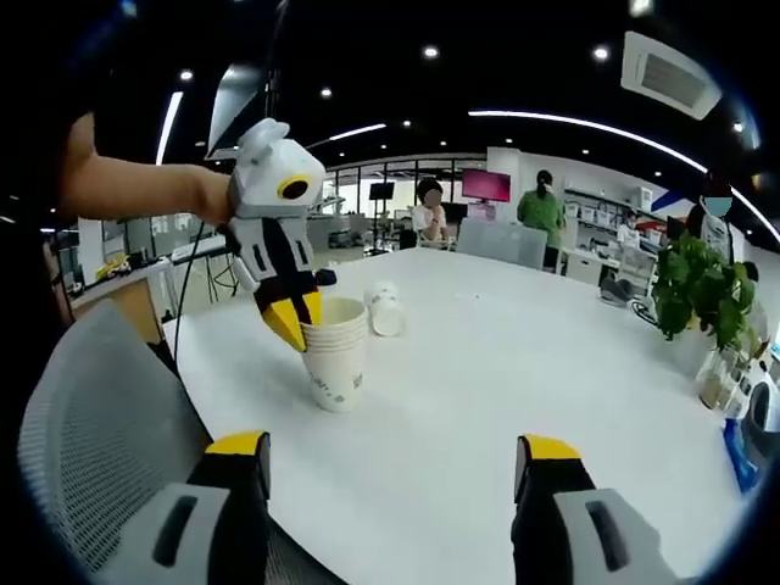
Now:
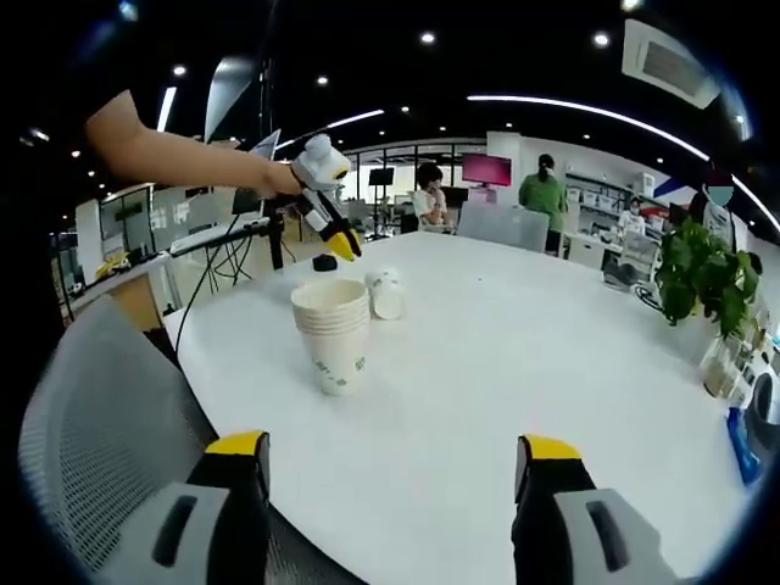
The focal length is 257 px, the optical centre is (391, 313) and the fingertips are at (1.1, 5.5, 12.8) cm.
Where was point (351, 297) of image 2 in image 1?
[349, 314]
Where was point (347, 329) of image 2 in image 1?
[345, 347]
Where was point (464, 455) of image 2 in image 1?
[462, 467]
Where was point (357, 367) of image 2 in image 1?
[355, 384]
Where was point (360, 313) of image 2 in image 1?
[358, 331]
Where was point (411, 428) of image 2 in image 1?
[408, 443]
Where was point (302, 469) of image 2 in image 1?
[300, 482]
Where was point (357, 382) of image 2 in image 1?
[355, 398]
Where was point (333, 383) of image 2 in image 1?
[331, 399]
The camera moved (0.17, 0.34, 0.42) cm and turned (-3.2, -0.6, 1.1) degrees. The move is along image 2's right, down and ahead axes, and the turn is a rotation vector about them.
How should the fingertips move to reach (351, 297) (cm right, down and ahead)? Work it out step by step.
Same point in image 1: (349, 314)
Lens distortion: small
Without the rotation = (349, 314) rotated by (3.2, 0.6, -1.1) degrees = (352, 300)
Disparity in y = 300 − 297 = 3 px, too small to triangulate
Depth ≈ 25.9 cm
Right of the camera = (x − centre x) × depth ÷ focal length = (351 − 391) × 25.9 ÷ 257 = -4.0 cm
Down from the camera = (y − centre y) × depth ÷ focal length = (297 − 313) × 25.9 ÷ 257 = -1.6 cm
Offset = (right, down, depth) − fingertips = (-4.0, -1.6, 25.9) − (1.1, 5.5, 12.8) = (-5.1, -7.1, 13.1) cm
Between the fingers? no
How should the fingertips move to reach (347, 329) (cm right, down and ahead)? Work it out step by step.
Same point in image 1: (345, 347)
Lens distortion: small
Without the rotation = (345, 347) rotated by (3.2, 0.6, -1.1) degrees = (349, 333)
Disparity in y = 333 − 329 = 4 px, too small to triangulate
Depth ≈ 22.0 cm
Right of the camera = (x − centre x) × depth ÷ focal length = (347 − 391) × 22.0 ÷ 257 = -3.8 cm
Down from the camera = (y − centre y) × depth ÷ focal length = (329 − 313) × 22.0 ÷ 257 = 1.4 cm
Offset = (right, down, depth) − fingertips = (-3.8, 1.4, 22.0) − (1.1, 5.5, 12.8) = (-4.9, -4.1, 9.2) cm
Between the fingers? no
